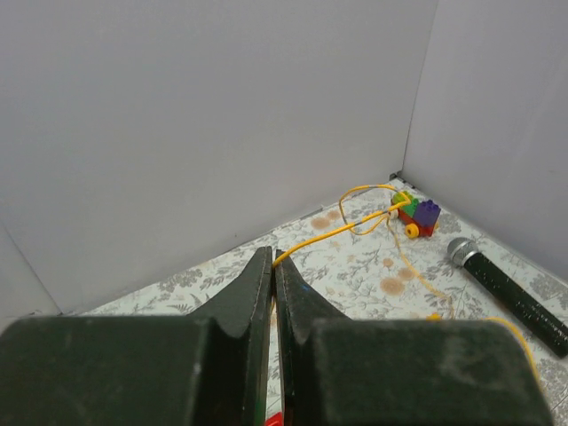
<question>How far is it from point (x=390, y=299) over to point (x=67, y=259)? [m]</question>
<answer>0.524 metres.</answer>
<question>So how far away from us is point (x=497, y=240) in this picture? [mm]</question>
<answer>702 millimetres.</answer>
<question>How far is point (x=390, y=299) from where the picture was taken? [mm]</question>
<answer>581 millimetres.</answer>
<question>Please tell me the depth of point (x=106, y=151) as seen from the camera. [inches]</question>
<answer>19.2 inches.</answer>
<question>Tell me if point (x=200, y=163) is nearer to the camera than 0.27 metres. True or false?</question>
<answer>False.</answer>
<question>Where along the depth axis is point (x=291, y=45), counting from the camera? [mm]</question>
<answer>547 millimetres.</answer>
